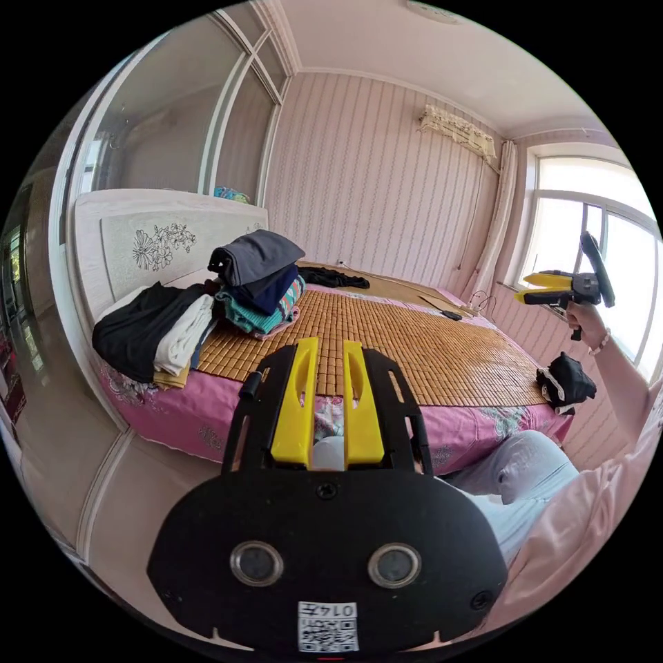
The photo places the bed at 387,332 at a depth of 0.9 meters.
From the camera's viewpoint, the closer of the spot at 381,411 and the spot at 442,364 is the spot at 381,411.
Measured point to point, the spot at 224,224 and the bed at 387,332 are 1.3 meters apart.
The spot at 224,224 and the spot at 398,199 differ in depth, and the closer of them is the spot at 224,224.
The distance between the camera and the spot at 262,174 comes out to 1.5 meters.
